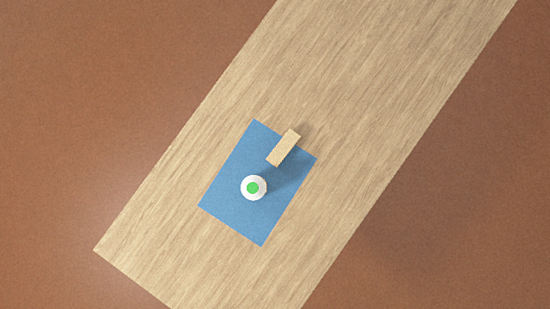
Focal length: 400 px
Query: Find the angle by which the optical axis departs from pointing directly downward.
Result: 4°
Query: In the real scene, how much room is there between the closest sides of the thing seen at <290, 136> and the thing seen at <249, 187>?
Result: 1.8 inches
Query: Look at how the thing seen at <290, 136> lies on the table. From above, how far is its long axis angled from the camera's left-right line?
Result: 52°
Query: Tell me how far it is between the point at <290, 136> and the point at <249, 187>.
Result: 7.9 inches
